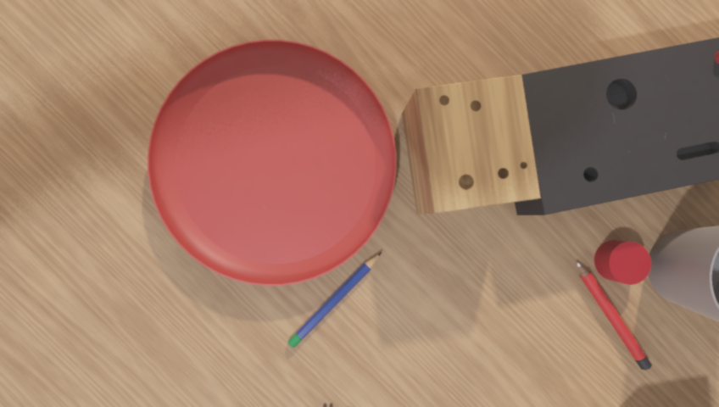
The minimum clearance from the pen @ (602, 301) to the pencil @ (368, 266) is 15 centimetres.
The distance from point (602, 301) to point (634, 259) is 4 centimetres.
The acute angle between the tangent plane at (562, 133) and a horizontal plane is 0°.
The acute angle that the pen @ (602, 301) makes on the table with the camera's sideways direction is 56°.
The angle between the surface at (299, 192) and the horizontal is 0°.
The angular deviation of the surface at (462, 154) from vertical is 90°.
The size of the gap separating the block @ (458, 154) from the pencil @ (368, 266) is 4 centimetres.
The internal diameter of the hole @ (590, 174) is 1 centimetre.
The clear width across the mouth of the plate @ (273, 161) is 18 centimetres.
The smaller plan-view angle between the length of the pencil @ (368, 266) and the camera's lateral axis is 45°.
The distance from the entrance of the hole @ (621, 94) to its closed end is 1 centimetre.
